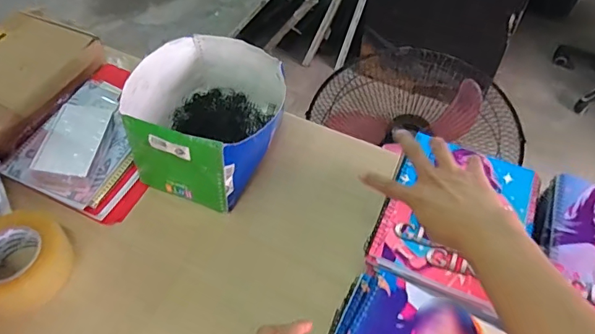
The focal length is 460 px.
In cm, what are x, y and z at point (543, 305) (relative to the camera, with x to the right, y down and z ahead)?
(16.2, 9.1, 32.0)

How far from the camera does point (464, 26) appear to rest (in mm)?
2014

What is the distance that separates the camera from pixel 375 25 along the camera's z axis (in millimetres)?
2172

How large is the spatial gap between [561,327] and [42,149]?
67.3 centimetres

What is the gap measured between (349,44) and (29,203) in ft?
6.549

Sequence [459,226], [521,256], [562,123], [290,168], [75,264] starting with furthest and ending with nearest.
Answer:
[562,123] → [290,168] → [75,264] → [459,226] → [521,256]

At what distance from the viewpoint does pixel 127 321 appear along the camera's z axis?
1.927ft

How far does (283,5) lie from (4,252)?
2.060 meters

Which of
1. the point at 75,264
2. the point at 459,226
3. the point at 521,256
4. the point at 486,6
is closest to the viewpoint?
the point at 521,256

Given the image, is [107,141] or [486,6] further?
[486,6]

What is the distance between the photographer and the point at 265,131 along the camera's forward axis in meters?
0.630

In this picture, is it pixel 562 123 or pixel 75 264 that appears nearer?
pixel 75 264

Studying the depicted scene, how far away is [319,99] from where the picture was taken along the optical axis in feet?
3.259

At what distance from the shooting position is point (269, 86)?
0.765 meters

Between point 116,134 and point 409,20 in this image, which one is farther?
point 409,20

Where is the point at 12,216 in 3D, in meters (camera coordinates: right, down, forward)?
(-0.398, 0.070, 0.617)

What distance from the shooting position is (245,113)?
0.816 metres

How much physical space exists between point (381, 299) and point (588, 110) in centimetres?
246.0

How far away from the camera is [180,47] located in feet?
2.402

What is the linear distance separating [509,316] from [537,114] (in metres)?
2.327

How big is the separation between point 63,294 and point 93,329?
2.72 inches

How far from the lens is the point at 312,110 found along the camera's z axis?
1009 millimetres

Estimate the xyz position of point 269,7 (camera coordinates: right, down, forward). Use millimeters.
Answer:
(-152, -852, 2418)
